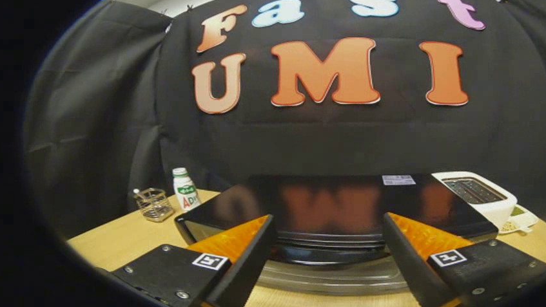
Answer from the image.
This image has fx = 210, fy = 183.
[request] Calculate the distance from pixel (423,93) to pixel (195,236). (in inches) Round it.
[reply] roughly 31 in
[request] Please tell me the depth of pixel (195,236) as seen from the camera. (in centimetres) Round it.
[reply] roughly 26 cm
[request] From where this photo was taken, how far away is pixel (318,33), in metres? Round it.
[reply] roughly 0.67 m
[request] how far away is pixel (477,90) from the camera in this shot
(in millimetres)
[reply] roughly 457 mm
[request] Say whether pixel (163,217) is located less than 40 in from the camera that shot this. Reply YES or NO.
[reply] YES
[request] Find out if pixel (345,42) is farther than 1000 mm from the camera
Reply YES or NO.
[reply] NO
